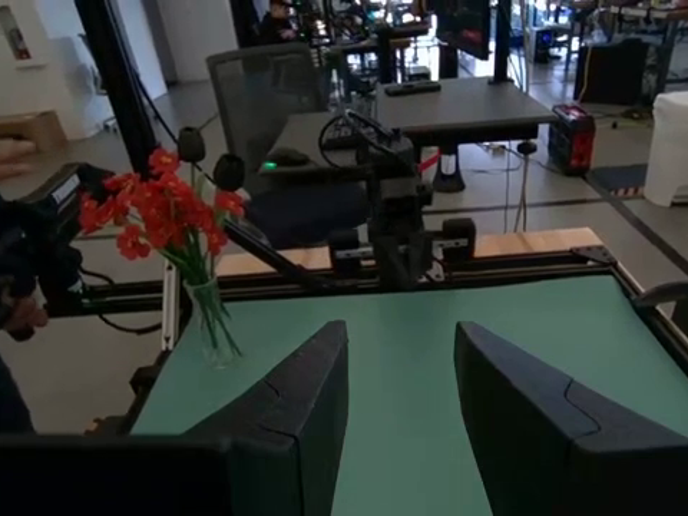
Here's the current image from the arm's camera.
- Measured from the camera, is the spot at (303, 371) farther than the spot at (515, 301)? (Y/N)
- N
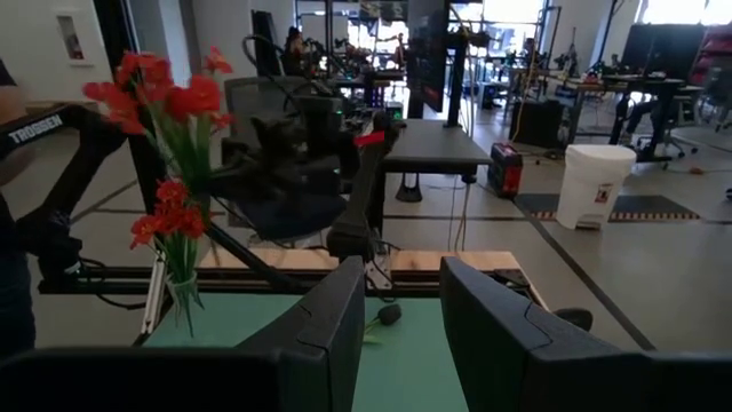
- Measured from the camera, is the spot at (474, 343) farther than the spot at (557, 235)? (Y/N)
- N
